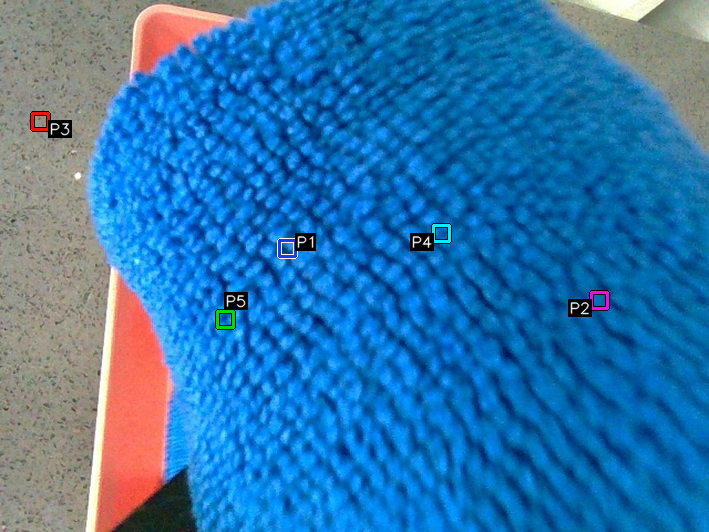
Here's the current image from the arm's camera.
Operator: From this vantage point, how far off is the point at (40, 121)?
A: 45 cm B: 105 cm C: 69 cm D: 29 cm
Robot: D
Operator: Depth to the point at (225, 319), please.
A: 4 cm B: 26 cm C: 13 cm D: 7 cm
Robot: D
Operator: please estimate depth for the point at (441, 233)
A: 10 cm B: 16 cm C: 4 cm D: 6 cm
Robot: D
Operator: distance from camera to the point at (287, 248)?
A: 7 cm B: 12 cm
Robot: A
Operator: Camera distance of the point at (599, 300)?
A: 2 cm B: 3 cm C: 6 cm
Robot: C
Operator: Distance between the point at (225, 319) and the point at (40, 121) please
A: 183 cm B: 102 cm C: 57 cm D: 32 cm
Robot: D
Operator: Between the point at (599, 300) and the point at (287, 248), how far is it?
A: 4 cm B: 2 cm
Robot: A
